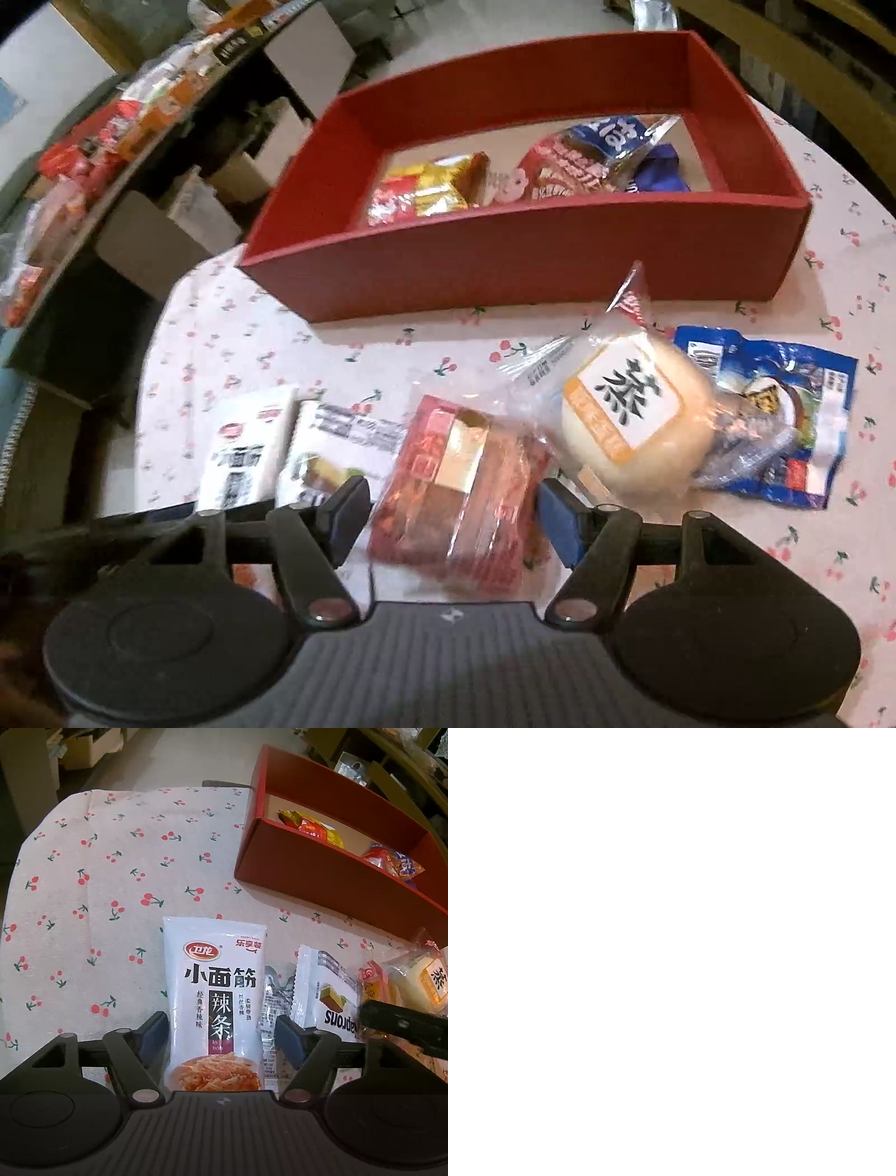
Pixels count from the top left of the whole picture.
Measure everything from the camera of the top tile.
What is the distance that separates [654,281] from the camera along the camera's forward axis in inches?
6.68

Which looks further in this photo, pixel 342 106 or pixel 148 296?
pixel 148 296

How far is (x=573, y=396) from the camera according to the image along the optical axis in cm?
13.9

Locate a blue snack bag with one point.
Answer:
(784, 415)

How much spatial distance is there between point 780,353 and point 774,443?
4.1cm

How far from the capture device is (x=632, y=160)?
189 mm

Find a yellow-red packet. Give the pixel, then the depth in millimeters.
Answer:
(432, 190), 230 millimeters

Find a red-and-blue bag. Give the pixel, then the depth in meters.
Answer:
(594,157), 0.193 meters

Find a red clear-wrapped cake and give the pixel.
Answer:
(465, 493)

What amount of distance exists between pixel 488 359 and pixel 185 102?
670 mm

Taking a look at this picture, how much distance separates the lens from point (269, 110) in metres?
0.70

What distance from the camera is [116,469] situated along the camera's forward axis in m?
0.79

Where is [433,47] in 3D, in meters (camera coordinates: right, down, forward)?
(-0.069, -1.221, 1.116)

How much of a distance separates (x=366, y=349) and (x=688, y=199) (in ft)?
0.60

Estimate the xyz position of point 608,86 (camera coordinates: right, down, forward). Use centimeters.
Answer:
(11.1, -21.7, 22.4)

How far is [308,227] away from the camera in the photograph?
0.26 metres

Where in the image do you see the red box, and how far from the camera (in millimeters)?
(521,270), 182 millimeters

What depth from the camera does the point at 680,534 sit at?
0.252 ft

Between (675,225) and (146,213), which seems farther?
(146,213)

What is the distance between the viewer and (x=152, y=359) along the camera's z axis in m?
0.32

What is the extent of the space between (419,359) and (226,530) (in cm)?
15.4

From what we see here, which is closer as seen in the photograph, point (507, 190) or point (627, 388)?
point (627, 388)
